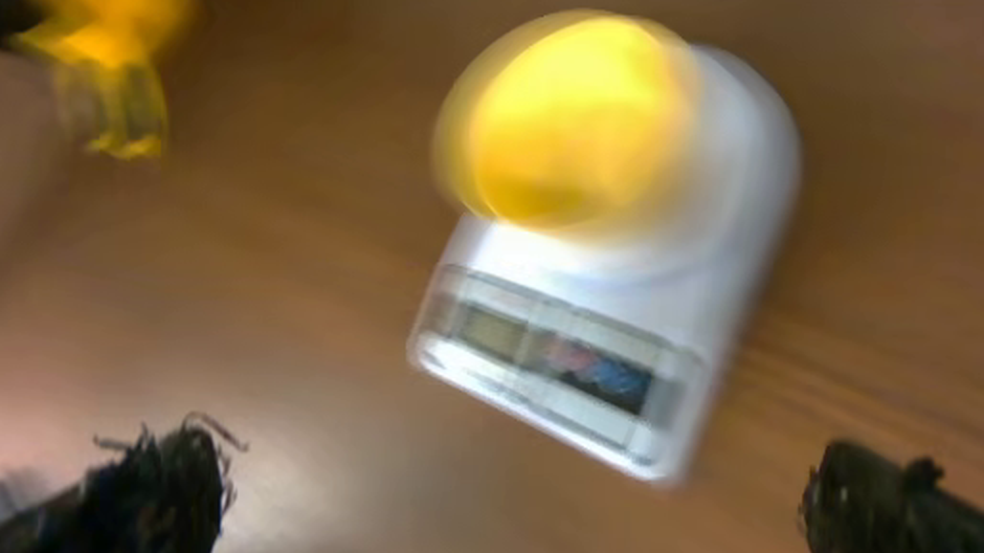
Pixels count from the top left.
[INFO] fingers to the white scale at (581,333) forward along the approach axis (cm): 19.9
[INFO] tool tip to the yellow scoop at (569,117) along axis (cm): 28.1
[INFO] sideways offset of the white scale at (581,333) from fingertips (cm): 2.8 right
[INFO] the yellow scoop at (569,117) horizontal side vs hand: right
